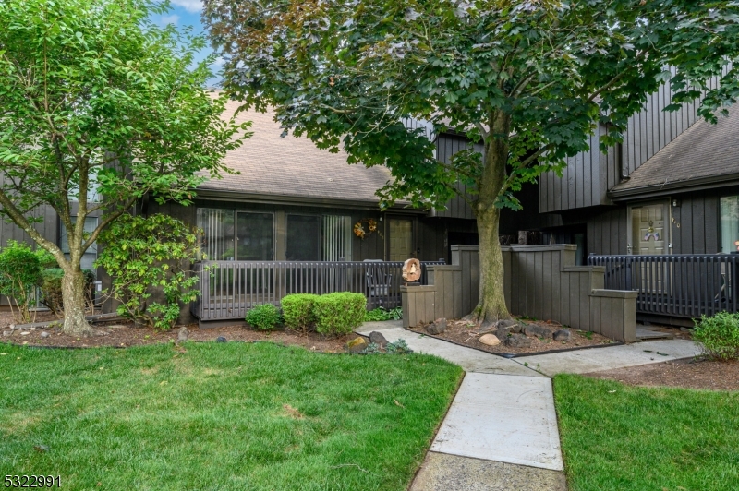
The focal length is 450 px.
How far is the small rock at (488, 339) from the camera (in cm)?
618.0
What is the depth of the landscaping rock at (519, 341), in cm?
599.4
